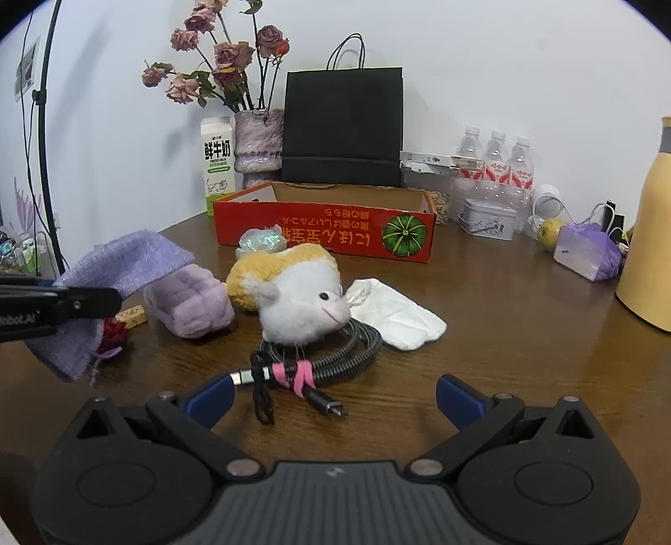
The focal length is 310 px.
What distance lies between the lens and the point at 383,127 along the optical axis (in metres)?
0.539

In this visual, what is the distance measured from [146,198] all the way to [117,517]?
1126mm

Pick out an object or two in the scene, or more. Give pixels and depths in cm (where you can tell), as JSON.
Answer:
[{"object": "open red cardboard box", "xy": [327, 233], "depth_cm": 42.5}, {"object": "shiny green ball", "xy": [260, 241], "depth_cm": 32.8}, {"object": "purple cloth pouch", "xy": [126, 260], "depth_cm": 18.0}, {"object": "coiled grey cable", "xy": [336, 356]}, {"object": "lilac plush", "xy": [189, 302], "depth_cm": 22.2}, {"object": "white cloth", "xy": [399, 315], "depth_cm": 27.3}]

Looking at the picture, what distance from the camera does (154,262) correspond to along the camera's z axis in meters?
0.187

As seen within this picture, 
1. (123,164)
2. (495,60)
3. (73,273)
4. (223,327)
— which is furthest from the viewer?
(123,164)

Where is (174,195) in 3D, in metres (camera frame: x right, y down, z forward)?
(-0.516, -0.341, 0.857)

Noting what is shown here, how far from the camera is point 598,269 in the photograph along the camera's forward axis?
15.08 inches

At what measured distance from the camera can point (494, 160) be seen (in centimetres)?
58.6

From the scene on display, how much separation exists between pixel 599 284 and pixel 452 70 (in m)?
0.553

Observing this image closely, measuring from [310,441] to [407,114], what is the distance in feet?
2.314

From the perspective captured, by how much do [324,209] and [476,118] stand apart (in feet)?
1.572

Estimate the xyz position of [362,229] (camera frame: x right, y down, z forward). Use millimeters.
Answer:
(34, -98, 412)

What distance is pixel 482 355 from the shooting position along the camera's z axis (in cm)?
24.2

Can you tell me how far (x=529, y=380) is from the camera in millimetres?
212

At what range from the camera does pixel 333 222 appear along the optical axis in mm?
415

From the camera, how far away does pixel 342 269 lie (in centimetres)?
39.3

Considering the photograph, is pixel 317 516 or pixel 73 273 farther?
pixel 73 273

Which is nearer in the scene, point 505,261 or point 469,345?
point 469,345
